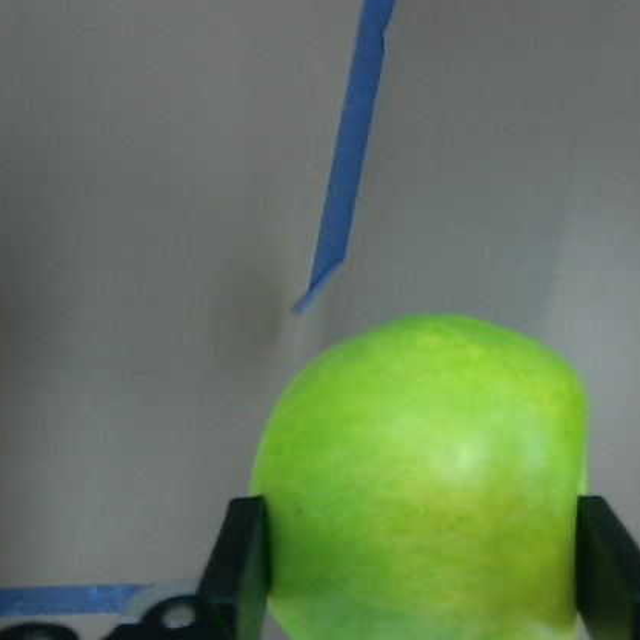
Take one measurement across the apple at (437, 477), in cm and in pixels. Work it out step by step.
Real span ≈ 7.2 cm
Edges: (253, 477), (585, 477)
Apparent span = 585 - 253 = 332 px
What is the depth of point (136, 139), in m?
0.20
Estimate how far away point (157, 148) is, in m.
0.20
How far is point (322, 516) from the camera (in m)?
0.14
